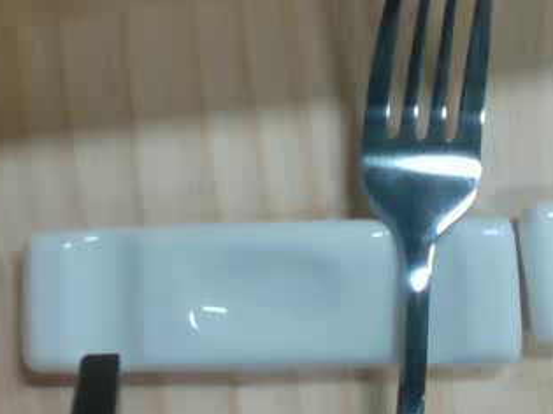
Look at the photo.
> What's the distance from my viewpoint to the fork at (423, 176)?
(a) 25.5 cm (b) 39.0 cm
(a)
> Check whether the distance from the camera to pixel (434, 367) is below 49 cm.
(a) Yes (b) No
(a)
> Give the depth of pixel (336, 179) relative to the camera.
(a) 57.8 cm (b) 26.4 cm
(b)
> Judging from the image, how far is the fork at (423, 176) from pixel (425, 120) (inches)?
0.6 in
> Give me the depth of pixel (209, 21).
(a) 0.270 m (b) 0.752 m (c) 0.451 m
(a)
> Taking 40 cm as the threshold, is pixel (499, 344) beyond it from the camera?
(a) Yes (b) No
(b)
